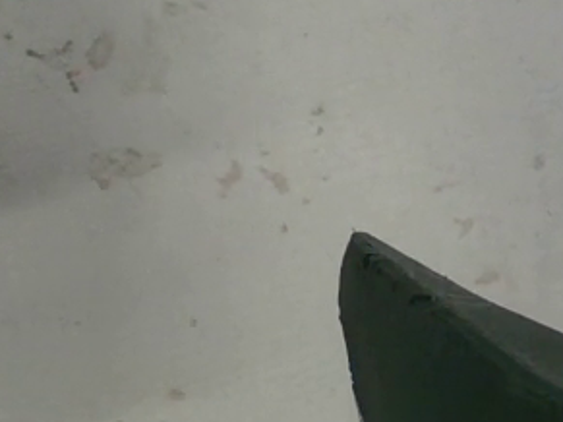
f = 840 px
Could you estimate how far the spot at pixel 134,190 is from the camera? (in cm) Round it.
Close to 23 cm.
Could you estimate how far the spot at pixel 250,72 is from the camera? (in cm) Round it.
Close to 24 cm.
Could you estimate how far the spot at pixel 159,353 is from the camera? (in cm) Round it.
Close to 25 cm.
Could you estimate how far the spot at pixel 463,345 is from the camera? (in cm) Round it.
Close to 10 cm.
